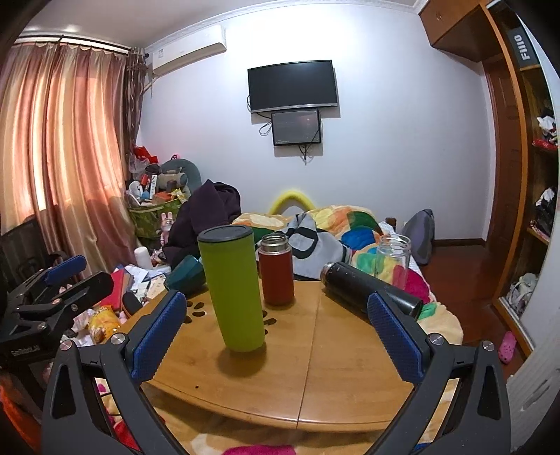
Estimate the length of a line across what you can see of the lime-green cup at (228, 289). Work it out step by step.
Actual size ≈ 5.9 cm
Edges: (209, 292), (258, 285)
Size in the image = √((258 − 209)² + (292 − 285)²) = 49 px
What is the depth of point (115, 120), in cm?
153.2
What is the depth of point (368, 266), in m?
0.65
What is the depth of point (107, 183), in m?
1.50
